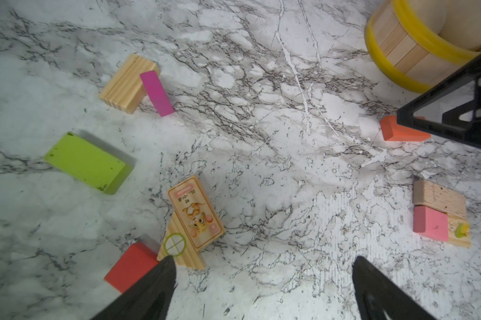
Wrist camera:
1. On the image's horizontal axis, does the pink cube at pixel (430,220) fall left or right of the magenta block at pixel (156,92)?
Right.
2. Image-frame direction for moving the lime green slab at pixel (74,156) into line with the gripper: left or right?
Right.
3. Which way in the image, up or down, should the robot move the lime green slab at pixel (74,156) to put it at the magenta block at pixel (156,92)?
Up.
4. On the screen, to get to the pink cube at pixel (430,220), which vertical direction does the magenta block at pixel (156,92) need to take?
Down.
